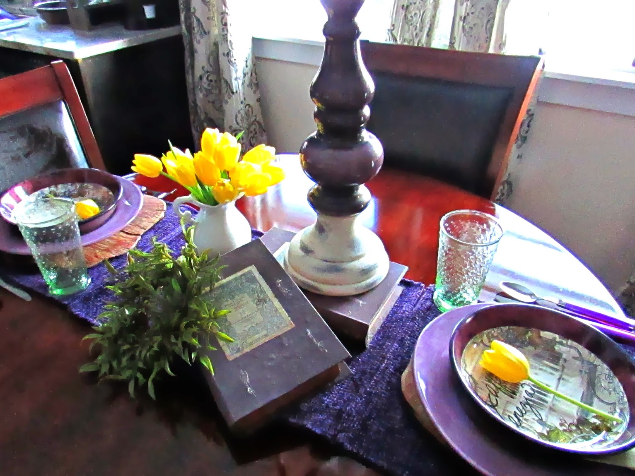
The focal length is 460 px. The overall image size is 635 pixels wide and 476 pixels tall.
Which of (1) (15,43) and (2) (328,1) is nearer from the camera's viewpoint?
(2) (328,1)

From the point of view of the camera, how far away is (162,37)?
1.90 meters

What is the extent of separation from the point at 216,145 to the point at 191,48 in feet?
5.00

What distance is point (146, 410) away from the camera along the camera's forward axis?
542 millimetres

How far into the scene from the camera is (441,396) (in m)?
0.51

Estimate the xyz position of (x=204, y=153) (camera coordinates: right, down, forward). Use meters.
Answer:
(-0.15, -0.11, 0.61)

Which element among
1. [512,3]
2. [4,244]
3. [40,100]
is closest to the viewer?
[4,244]

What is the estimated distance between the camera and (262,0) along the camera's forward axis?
2.01 m

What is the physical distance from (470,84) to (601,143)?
24.5 inches

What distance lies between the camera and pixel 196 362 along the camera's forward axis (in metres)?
0.55

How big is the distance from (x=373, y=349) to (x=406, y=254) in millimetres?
247

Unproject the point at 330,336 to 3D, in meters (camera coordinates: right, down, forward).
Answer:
(0.02, 0.12, 0.55)

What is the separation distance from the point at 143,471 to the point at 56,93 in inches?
37.4

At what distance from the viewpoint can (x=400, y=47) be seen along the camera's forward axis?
1.15m

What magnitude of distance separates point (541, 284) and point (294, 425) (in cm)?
48

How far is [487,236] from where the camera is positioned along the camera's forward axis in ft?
2.44

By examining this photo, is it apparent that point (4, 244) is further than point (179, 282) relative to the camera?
Yes

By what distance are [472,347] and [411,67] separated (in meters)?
0.80

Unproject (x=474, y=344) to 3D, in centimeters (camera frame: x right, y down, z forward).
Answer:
(20, 13, 58)

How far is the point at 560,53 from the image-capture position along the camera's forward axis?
1.50 m

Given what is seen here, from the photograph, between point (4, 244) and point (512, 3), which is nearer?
point (4, 244)

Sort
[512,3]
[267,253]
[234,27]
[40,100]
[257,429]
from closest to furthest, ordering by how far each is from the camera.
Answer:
[257,429]
[267,253]
[40,100]
[512,3]
[234,27]

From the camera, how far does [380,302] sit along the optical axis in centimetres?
63
